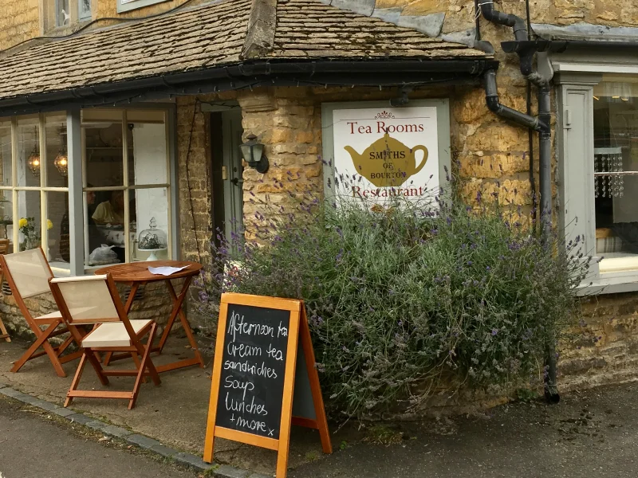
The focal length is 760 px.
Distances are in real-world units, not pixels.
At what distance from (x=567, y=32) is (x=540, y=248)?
1.97 m

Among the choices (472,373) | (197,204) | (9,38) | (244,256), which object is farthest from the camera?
(9,38)

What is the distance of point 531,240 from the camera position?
17.6 feet

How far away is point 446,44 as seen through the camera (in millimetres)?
6145

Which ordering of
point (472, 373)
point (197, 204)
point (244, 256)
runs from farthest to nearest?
point (197, 204) → point (244, 256) → point (472, 373)

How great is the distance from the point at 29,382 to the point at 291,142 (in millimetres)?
3209

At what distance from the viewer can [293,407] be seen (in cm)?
494

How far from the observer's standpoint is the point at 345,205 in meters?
5.96

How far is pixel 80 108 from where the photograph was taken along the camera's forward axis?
764cm

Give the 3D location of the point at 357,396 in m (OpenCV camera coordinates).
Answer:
(0.25, 1.00, 4.83)

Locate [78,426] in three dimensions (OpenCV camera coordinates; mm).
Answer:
(-1782, 1392, 5621)

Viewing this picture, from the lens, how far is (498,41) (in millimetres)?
6098

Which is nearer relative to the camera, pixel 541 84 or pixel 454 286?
pixel 454 286

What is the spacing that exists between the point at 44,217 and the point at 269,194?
342 cm

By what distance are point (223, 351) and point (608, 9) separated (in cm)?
428

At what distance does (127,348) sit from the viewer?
19.5ft

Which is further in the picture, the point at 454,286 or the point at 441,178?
the point at 441,178

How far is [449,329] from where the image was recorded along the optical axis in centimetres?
474

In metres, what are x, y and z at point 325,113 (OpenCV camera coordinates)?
(0.06, -1.05, 6.33)

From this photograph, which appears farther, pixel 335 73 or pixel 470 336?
pixel 335 73

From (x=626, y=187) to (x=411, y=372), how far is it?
3.11 metres

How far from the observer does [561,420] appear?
5.69m

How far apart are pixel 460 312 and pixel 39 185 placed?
550 cm
